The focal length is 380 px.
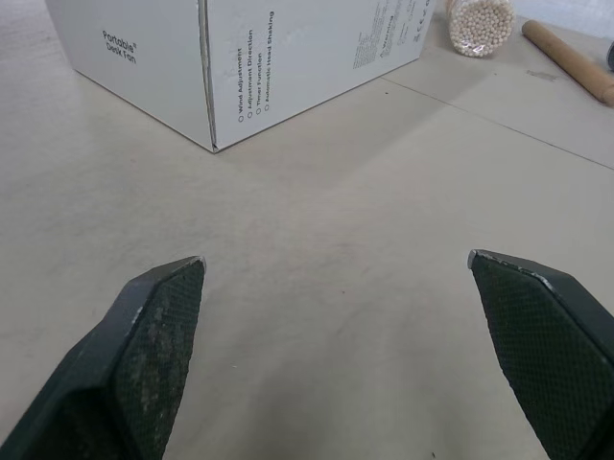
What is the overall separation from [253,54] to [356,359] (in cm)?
14.8

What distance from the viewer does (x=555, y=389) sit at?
6.7 cm

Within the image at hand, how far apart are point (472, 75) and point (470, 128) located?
0.104 meters

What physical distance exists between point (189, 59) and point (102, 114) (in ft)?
0.255

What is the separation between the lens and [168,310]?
0.245 ft

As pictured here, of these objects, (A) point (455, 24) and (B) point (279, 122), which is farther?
(A) point (455, 24)

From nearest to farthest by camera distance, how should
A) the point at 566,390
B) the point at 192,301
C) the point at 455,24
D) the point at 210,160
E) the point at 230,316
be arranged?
the point at 566,390
the point at 192,301
the point at 230,316
the point at 210,160
the point at 455,24

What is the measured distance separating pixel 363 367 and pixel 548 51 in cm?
40.0

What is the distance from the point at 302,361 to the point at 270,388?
0.54 inches

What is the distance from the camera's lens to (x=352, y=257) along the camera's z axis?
15.7 cm

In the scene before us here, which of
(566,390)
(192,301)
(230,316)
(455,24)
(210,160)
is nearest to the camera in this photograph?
(566,390)

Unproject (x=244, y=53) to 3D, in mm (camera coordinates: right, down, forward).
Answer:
(-30, -86, 177)

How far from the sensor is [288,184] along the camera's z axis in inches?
7.27

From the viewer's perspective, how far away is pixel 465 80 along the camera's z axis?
30.5 centimetres

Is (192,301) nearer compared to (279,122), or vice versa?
(192,301)

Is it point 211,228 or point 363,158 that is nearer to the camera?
point 211,228

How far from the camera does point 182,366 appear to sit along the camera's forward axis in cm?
8.1

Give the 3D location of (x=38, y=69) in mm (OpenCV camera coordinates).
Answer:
(-175, -108, 243)

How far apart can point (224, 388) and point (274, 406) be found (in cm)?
1.6

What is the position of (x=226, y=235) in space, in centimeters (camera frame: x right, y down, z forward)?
(-3.4, 0.0, 15.7)

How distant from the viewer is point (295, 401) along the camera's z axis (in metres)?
0.113

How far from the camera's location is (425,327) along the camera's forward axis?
132 mm

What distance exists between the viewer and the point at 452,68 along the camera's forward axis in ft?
1.065
